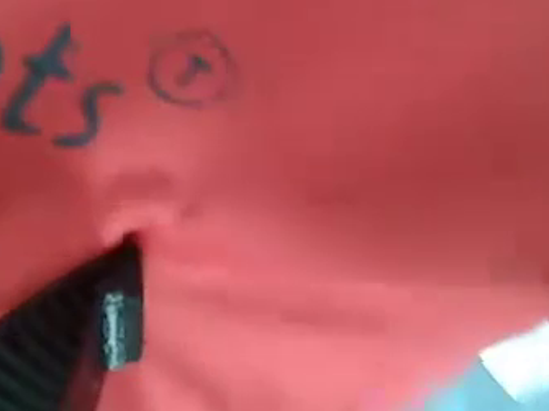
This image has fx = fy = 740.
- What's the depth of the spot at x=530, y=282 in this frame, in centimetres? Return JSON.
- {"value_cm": 13.3}
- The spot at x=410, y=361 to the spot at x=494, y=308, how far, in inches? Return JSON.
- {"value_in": 0.7}
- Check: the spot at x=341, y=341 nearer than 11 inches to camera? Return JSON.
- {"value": true}
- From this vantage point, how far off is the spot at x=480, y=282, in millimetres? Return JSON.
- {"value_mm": 132}
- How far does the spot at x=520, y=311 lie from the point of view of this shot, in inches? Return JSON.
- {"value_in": 5.4}
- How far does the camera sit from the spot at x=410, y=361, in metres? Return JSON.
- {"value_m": 0.141}
